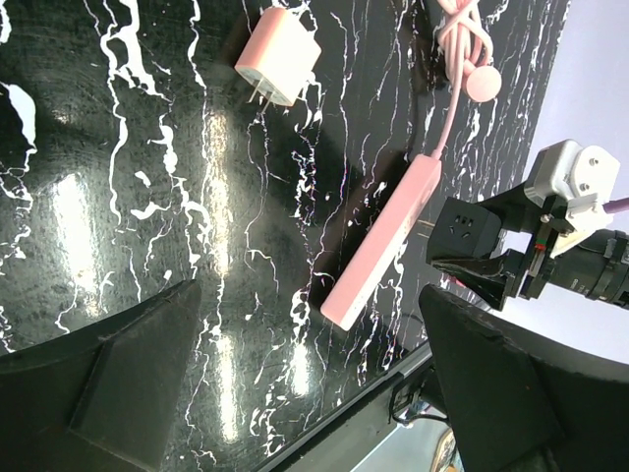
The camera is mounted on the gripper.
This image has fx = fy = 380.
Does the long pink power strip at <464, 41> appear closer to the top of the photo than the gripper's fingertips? Yes
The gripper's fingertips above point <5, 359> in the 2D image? Yes
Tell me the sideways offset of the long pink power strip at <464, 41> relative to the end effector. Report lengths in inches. Right: 5.7 in
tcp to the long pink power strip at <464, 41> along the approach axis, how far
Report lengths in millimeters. 306 mm
